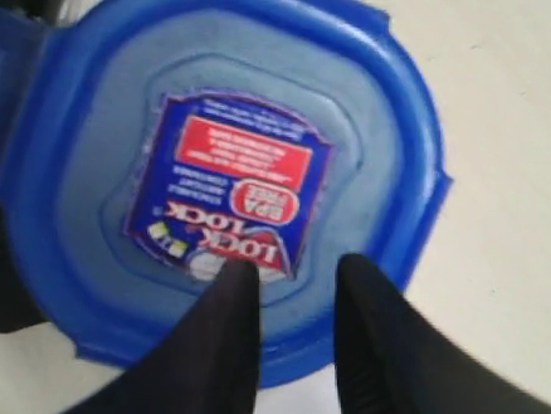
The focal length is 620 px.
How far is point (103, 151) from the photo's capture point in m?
0.131

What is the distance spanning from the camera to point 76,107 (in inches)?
5.07

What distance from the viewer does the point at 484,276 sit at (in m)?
0.299

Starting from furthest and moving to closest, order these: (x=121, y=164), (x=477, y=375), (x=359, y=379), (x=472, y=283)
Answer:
(x=472, y=283), (x=121, y=164), (x=359, y=379), (x=477, y=375)

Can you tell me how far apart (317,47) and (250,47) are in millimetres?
14

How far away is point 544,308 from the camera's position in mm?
301

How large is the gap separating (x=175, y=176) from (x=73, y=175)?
0.021 m

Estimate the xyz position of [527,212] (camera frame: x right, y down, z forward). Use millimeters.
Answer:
(123, 2, 305)

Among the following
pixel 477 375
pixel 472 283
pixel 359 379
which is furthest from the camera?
pixel 472 283

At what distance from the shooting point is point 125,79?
0.423 feet

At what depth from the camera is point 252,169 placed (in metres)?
0.132

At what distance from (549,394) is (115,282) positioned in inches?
9.42

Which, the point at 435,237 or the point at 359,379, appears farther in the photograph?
the point at 435,237

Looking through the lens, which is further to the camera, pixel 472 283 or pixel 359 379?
pixel 472 283

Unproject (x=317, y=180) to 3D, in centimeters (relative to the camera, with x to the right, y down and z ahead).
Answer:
(0.9, -0.6, 13.5)

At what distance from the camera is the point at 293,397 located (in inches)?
11.18

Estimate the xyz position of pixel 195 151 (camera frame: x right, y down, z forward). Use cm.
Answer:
(-1.7, -1.2, 13.1)

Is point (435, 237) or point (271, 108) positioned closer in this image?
point (271, 108)

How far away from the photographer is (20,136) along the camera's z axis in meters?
0.128

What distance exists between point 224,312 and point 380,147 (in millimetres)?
60

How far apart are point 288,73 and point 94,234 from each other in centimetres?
5.4

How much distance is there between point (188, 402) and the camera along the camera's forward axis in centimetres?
7.0

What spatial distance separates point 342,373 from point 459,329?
0.198 metres
